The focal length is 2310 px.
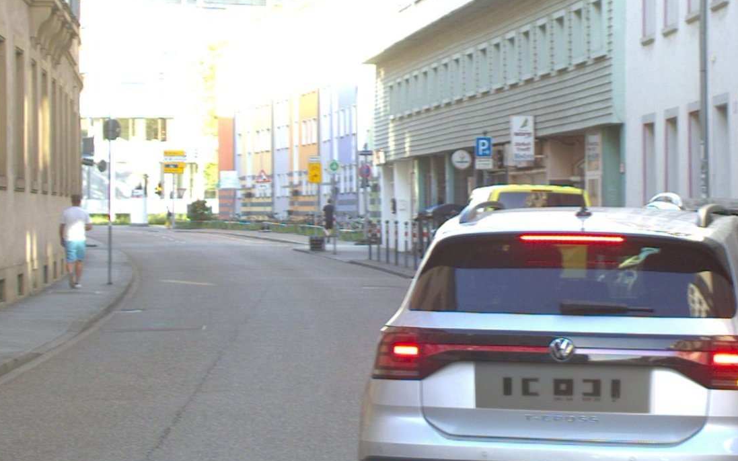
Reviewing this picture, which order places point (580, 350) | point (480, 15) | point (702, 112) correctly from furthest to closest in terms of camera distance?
point (480, 15)
point (702, 112)
point (580, 350)

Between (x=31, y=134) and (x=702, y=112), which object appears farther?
(x=702, y=112)

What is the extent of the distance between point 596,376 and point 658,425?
1.00ft

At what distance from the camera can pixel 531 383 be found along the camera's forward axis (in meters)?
8.80

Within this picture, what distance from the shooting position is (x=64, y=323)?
2750 centimetres

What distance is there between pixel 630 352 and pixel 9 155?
24330mm

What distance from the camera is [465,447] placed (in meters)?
8.83

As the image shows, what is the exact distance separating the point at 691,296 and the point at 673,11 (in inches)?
1299

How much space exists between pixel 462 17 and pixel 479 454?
55712 mm

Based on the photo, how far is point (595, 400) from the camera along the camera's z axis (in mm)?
8688

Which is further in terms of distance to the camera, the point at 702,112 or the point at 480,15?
the point at 480,15

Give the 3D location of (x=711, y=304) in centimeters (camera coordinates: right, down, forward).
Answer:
(131, 28, 883)

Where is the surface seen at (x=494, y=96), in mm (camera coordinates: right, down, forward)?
(3208, -3419, 59242)

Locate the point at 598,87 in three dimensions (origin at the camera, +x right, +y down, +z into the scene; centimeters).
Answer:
(462, -287, 4642)

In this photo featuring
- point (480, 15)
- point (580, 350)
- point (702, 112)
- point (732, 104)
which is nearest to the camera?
point (580, 350)

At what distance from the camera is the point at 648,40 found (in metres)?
43.1

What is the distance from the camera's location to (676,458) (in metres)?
8.66

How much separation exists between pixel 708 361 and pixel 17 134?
86.3ft

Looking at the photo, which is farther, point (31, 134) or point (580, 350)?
point (31, 134)

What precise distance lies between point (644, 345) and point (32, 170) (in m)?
27.5

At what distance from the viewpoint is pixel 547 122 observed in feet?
167

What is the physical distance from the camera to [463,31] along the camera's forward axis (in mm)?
63951

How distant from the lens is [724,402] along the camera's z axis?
8721 millimetres
